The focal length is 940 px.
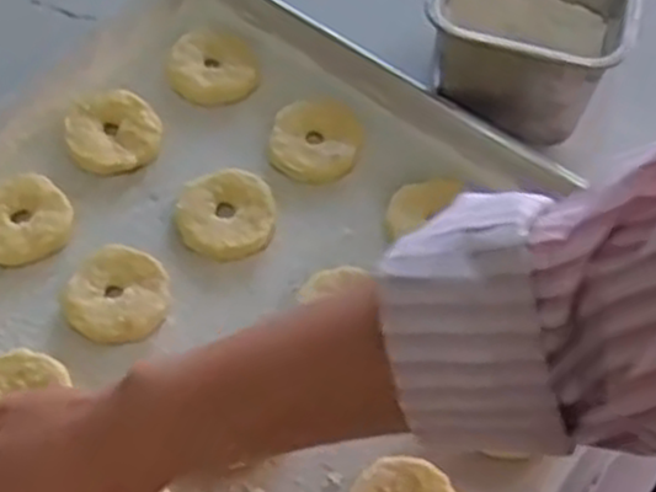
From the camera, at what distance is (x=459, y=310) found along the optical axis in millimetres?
363

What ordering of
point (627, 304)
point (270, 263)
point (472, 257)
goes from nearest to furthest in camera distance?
1. point (627, 304)
2. point (472, 257)
3. point (270, 263)

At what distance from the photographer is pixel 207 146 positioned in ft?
1.963

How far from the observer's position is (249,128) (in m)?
0.612

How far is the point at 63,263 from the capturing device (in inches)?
21.27

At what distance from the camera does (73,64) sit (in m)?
0.594

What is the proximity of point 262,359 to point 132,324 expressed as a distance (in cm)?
15.1

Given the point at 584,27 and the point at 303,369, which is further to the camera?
the point at 584,27

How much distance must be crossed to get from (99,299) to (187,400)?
15.7 centimetres

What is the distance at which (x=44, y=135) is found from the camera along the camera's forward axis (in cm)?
57.5

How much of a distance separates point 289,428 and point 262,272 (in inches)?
7.03

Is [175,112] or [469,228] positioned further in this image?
[175,112]

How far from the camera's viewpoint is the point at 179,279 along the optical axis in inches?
20.71

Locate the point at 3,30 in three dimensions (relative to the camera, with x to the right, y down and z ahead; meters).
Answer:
(-0.224, -0.149, 0.644)

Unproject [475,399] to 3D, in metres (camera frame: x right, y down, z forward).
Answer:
(0.057, 0.059, 0.366)

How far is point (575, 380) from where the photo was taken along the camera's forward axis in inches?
14.77

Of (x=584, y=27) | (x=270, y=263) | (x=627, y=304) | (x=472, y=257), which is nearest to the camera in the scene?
(x=627, y=304)

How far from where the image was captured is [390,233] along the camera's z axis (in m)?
0.561

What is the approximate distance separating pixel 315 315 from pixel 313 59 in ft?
0.937

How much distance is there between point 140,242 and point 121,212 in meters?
0.025

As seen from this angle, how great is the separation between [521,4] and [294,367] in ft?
1.139

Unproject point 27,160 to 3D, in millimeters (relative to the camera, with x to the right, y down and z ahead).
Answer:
(-182, -52, 566)
